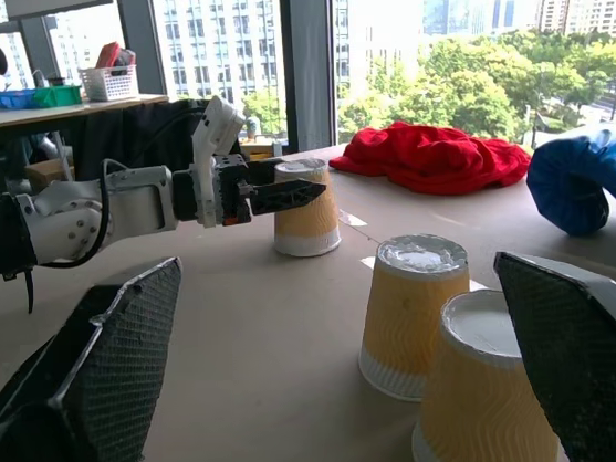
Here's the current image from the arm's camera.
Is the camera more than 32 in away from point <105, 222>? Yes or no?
No.
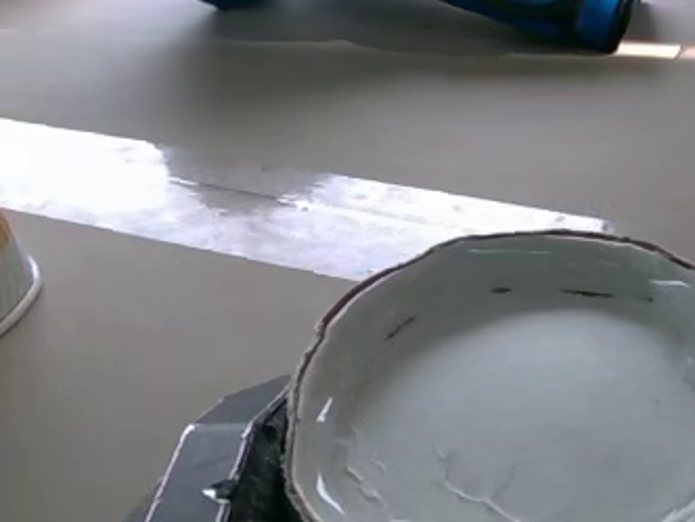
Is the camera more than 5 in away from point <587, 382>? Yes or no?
No.
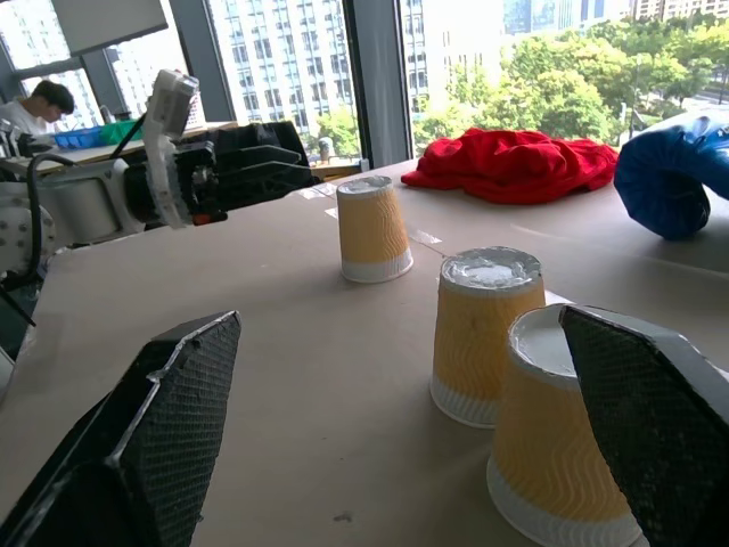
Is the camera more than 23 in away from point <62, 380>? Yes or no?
No.
